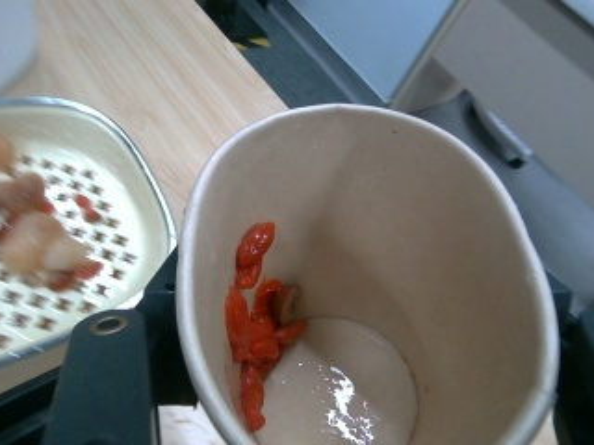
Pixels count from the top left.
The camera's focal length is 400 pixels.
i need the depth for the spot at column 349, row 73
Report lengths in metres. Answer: Depth: 1.673 metres.
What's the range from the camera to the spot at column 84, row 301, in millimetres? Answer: It's roughly 203 millimetres from the lens.
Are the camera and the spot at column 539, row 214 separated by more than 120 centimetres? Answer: Yes.
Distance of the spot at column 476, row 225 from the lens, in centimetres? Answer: Estimated at 9.0 centimetres.
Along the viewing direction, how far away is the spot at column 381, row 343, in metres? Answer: Looks like 0.146 metres.
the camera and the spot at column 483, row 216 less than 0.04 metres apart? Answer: No.
